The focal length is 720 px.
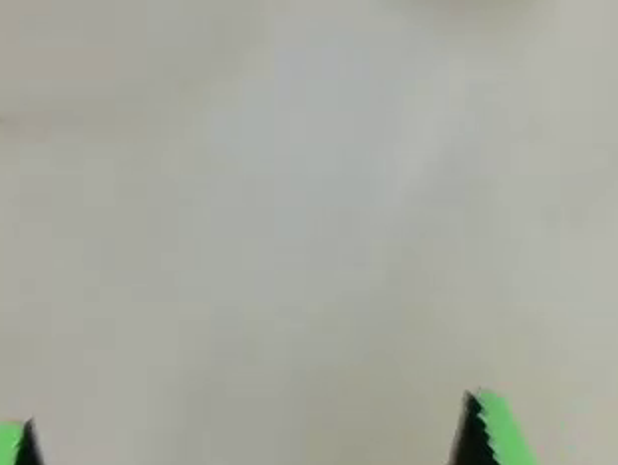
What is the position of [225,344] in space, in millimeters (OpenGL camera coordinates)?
(-44, -60, -383)

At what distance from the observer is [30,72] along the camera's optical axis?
1.287ft

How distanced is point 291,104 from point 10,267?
0.185 metres

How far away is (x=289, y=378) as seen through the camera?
38.0 centimetres

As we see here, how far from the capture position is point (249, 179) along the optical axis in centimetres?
38.4

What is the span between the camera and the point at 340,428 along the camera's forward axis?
0.379m

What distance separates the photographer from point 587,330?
1.220 feet

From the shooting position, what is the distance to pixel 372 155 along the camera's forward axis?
1.247 ft

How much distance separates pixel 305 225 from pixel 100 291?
119 millimetres

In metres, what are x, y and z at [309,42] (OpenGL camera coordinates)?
(0.002, 0.103, -0.383)

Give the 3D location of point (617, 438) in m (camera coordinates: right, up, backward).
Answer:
(0.175, -0.112, -0.370)

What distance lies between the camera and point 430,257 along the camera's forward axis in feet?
1.239

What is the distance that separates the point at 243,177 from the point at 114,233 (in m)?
0.078

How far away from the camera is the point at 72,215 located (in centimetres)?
39.0

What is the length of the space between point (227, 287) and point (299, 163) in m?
0.076

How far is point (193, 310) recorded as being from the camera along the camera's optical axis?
15.13 inches

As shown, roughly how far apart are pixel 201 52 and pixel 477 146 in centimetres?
15.8

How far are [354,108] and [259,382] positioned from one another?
0.509 feet
